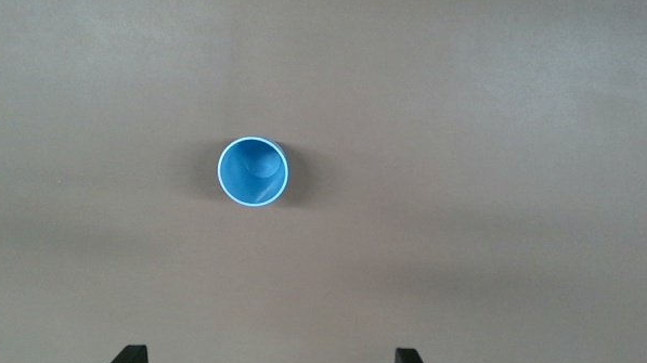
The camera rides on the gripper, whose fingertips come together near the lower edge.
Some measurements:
the light-blue cup in-plane end effector correction: Left: 5.2 centimetres and up: 6.5 centimetres.
approach-axis distance from the gripper tips to the light-blue cup: 41.3 centimetres.
